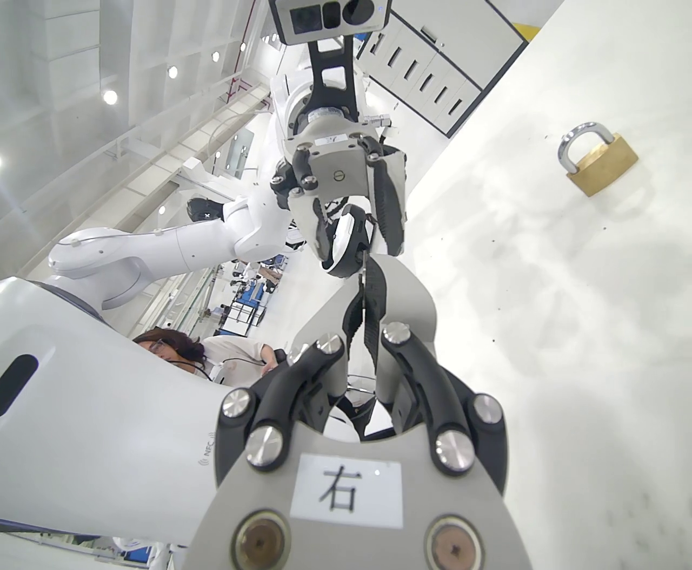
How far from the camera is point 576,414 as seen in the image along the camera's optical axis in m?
0.165

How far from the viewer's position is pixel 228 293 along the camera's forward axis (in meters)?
4.682

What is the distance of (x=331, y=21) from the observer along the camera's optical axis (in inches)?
5.58

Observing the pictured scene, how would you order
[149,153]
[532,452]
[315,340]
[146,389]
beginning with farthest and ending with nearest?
[149,153], [146,389], [532,452], [315,340]

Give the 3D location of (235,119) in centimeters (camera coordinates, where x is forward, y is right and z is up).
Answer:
(510.1, -234.1, 304.0)

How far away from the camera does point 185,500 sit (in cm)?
28.1

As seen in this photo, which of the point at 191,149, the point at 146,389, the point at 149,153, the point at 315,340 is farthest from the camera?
the point at 191,149

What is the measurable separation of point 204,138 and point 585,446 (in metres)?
6.202

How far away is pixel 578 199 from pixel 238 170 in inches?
243.53

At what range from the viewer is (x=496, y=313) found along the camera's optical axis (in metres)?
0.259

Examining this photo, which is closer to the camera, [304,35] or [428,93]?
[304,35]

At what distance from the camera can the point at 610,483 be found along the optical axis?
0.429 ft

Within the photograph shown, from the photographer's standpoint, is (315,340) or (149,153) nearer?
(315,340)

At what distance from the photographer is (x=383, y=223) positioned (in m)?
0.176

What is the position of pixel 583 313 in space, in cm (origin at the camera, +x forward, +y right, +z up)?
(18.8, 17.7, -3.5)

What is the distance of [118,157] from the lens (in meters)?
3.564

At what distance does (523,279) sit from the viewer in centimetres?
24.6

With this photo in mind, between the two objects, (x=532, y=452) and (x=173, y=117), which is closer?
(x=532, y=452)

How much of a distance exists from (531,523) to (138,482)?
39.8 cm

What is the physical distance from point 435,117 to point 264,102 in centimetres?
477.3

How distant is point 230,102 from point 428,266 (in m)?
6.373

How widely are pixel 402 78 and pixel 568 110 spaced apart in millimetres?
1881

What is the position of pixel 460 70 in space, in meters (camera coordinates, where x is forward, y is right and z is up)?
(1.670, 0.733, 1.323)
